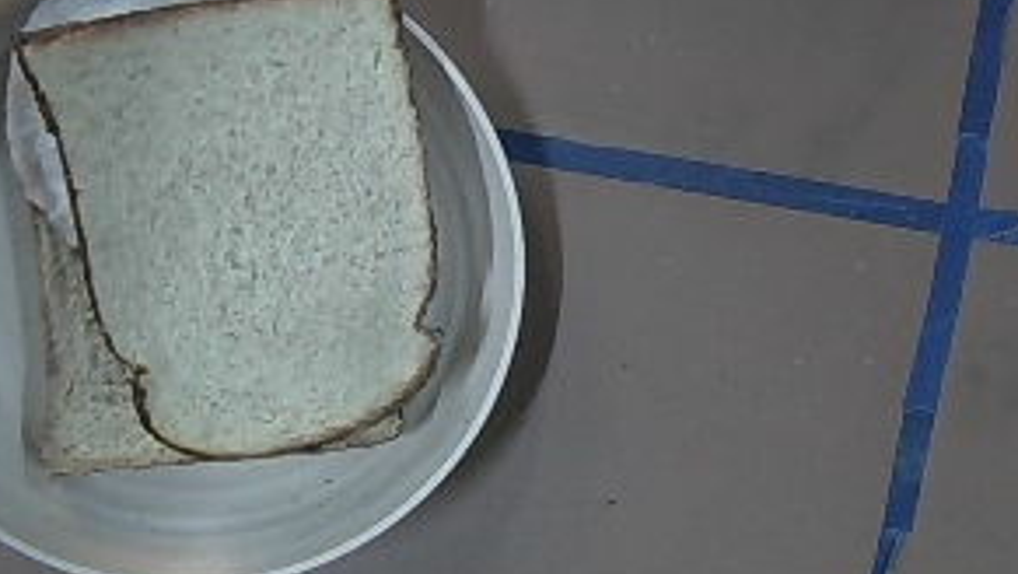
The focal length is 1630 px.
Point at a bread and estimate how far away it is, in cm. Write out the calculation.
Position in the image: (239, 274)
Endpoints: (204, 1), (243, 458)
Size in the image = √((243 - 204)² + (458 - 1)²) = 459 px
True size ≈ 13.9 cm
Distance = focal length · true size / size in the image = 1630 · 13.9 / 459 = 49.4 cm
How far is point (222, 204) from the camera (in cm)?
48.6
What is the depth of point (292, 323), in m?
0.499
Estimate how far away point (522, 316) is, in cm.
53.1
